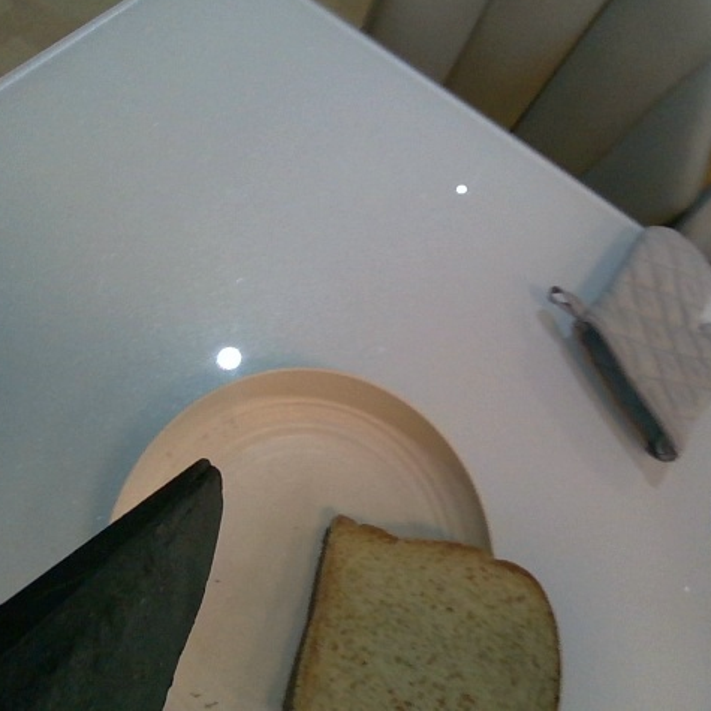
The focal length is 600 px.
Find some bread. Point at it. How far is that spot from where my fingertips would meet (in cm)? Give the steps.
Where the fingertips would meet: pixel (461, 485), depth ≈ 10.2 cm
Bread: pixel (421, 624), depth ≈ 31.1 cm
Ahead = object depth - fingertip depth = 31.1 - 10.2 = 20.9 cm
Right of the fingertips ≈ -0.3 cm
Down from the fingertips ≈ 11.7 cm
Straight-line distance = √(ahead² + right² + down²) = √(20.9² + (-0.3)² + 11.7²) = 24.0 cm
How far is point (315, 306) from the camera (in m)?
0.436
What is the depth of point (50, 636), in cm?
6.2
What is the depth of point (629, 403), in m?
0.499
